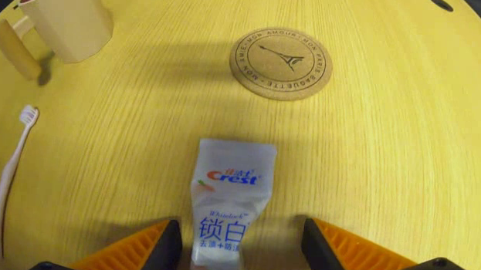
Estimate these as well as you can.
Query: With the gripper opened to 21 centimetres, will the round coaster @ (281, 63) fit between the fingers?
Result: Yes.
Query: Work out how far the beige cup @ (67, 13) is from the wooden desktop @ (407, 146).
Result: 32.7 centimetres.
